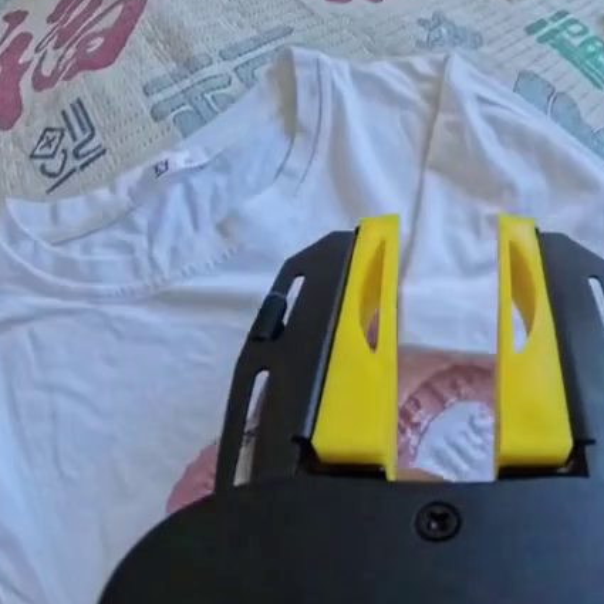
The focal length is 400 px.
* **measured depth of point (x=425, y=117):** 25 centimeters
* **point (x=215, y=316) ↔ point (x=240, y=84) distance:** 17 centimeters
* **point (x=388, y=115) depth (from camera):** 26 centimeters
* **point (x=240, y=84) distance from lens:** 27 centimeters
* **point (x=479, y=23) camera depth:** 28 centimeters
